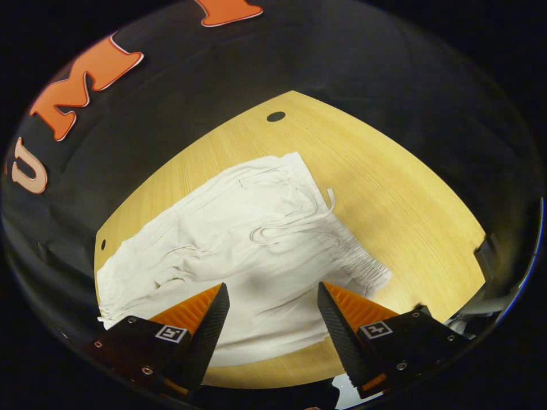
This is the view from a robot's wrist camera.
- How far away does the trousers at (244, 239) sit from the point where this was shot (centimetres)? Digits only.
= 26.7
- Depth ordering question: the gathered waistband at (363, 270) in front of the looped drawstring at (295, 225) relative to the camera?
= Yes.
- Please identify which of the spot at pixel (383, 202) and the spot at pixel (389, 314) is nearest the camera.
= spot at pixel (389, 314)
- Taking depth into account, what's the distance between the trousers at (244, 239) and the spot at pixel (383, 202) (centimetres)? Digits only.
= 22.3
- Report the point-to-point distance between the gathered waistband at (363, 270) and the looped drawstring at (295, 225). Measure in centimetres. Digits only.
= 11.8
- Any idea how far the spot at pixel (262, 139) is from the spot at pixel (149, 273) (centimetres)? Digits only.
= 42.6
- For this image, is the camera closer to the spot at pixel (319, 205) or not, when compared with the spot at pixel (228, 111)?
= Yes.
